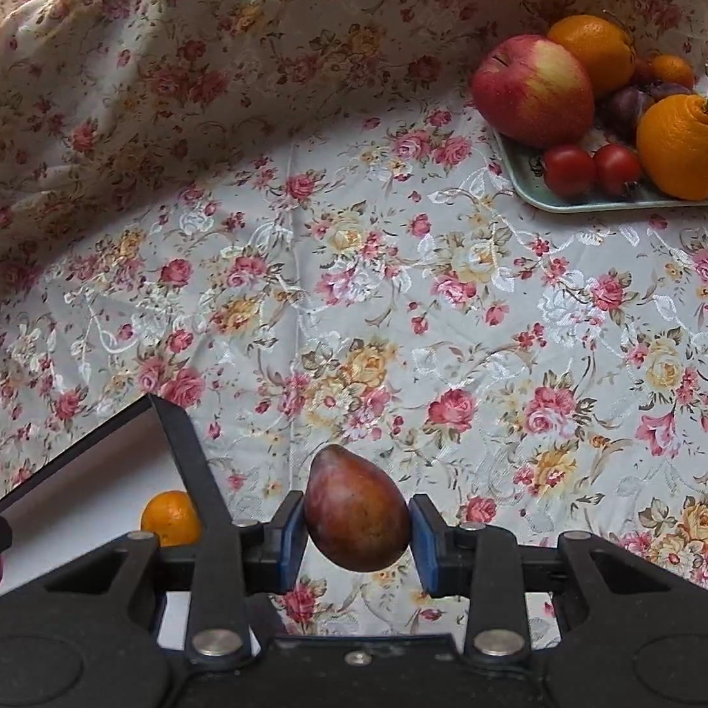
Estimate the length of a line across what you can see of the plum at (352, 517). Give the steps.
Actual size: about 2.8 cm
Edge pixels: (330, 561), (378, 467)
Apparent size = sqrt((378 - 330)^2 + (561 - 467)^2) = 106 px
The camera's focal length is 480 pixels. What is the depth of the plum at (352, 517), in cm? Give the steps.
Depth = focal length * actual size / apparent size = 480 * 2.8 / 106 = 12.7 cm
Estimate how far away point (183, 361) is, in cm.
27.7
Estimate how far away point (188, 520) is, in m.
0.222
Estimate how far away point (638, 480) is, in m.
0.214
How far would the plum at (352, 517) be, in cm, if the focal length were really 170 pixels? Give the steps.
Depth = focal length * actual size / apparent size = 170 * 2.8 / 106 = 4.5 cm
